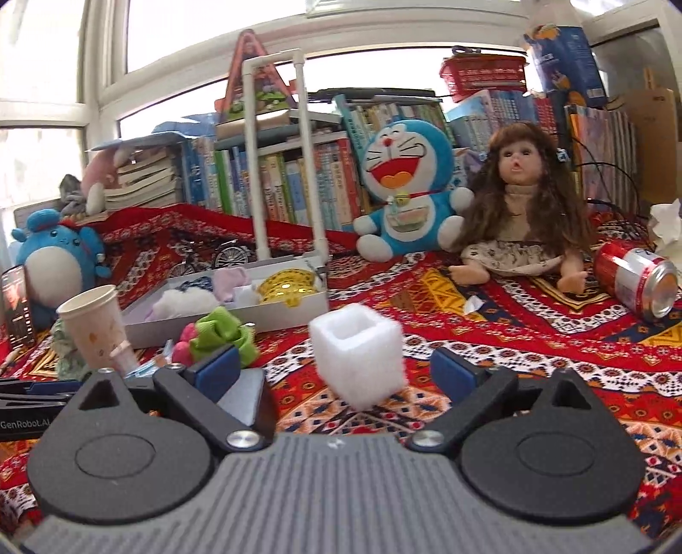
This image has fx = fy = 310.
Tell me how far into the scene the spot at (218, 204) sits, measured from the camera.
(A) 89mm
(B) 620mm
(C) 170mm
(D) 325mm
(B) 620mm
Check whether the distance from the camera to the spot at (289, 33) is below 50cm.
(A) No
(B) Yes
(A) No
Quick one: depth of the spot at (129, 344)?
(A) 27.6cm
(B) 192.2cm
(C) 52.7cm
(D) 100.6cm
(A) 27.6cm
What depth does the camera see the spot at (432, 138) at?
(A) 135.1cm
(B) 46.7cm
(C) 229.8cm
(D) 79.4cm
(B) 46.7cm
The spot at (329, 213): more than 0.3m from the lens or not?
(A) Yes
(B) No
(A) Yes
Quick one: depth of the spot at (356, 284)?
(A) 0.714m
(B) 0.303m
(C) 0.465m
(C) 0.465m
